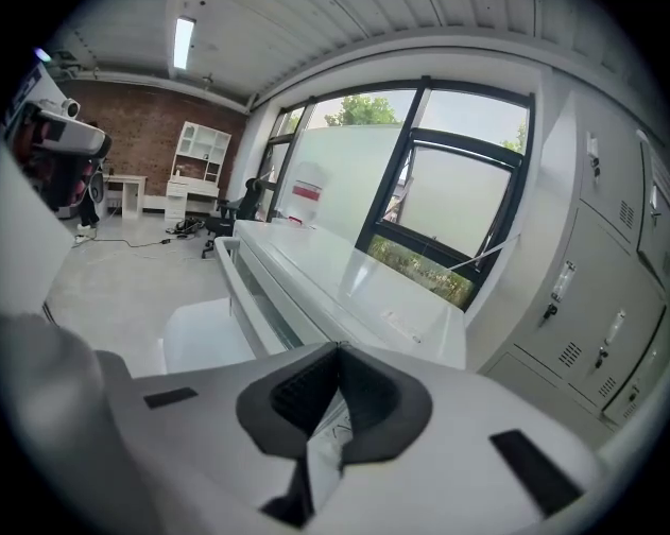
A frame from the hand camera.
In terms of distance to the camera, which is greater: pixel (x=370, y=137) or pixel (x=448, y=290)?
Answer:
pixel (x=370, y=137)
Range to pixel (x=319, y=144)? Give it in centimeters. A rough figure will do. Don't use digits.
Answer:
one hundred seventy-four centimetres
I need to know which of pixel (x=198, y=178) and pixel (x=401, y=212) is farther from the camera.
Answer:
pixel (x=198, y=178)
Of pixel (x=275, y=177) and pixel (x=353, y=127), which has the smaller depth?
Answer:
pixel (x=353, y=127)
